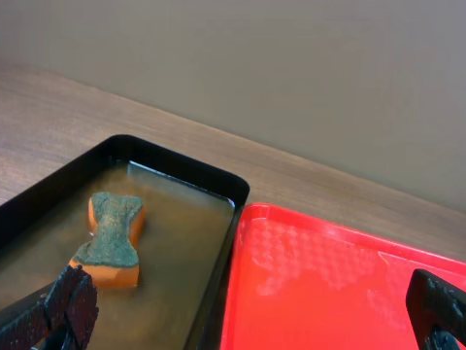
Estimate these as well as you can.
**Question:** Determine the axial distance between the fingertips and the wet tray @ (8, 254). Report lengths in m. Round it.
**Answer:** 0.13 meters.

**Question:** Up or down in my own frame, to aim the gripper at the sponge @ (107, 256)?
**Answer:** Down.

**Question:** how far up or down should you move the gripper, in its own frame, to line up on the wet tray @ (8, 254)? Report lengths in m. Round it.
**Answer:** Down 0.10 meters.

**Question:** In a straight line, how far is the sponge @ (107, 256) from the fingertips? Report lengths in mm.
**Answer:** 195 millimeters.

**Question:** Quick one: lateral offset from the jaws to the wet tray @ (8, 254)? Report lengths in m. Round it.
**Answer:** Left 0.20 meters.

